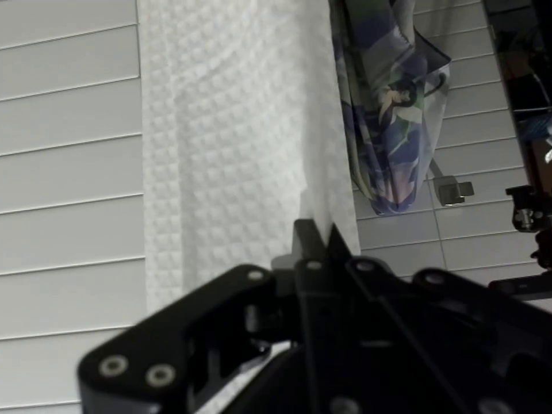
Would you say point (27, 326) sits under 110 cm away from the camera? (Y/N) Y
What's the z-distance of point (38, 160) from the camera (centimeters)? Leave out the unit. 53.2
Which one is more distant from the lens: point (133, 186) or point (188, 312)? point (133, 186)
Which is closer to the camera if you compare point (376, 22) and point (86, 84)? point (86, 84)
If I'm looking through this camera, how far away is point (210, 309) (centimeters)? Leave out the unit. 10.3
